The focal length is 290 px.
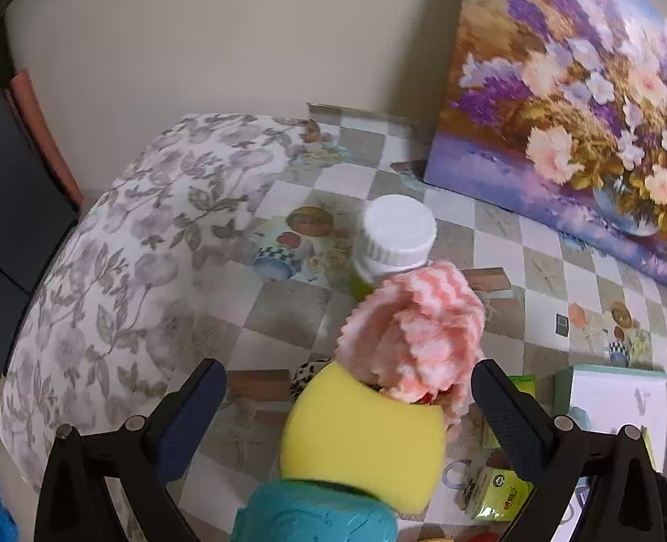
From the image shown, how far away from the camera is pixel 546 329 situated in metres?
0.242

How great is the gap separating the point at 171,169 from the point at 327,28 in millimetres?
314

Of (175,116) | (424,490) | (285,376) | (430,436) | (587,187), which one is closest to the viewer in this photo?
(424,490)

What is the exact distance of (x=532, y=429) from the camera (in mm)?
59

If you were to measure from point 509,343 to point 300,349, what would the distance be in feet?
0.654

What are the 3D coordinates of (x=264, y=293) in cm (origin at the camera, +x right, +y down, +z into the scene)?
(-6.5, 2.1, 27.1)

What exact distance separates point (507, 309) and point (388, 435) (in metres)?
0.197

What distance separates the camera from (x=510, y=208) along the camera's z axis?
0.322m

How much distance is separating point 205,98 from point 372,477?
1.999 feet

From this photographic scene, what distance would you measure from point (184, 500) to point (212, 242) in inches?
10.46

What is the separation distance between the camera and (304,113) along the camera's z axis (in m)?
0.431

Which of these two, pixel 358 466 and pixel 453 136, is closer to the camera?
pixel 358 466

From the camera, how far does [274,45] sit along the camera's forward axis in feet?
1.140

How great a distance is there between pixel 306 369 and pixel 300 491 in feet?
0.329

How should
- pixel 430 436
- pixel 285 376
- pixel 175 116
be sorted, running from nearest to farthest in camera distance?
pixel 430 436 < pixel 285 376 < pixel 175 116

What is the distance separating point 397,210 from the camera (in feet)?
0.617

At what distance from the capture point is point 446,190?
13.51 inches

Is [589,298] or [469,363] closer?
[469,363]

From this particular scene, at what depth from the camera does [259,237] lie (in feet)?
1.003

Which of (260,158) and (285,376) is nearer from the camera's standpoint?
(285,376)

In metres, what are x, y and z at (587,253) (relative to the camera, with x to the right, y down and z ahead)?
(0.356, -0.027, 0.292)

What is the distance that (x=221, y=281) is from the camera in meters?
0.279

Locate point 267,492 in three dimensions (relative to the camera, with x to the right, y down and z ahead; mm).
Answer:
(-36, 116, 117)
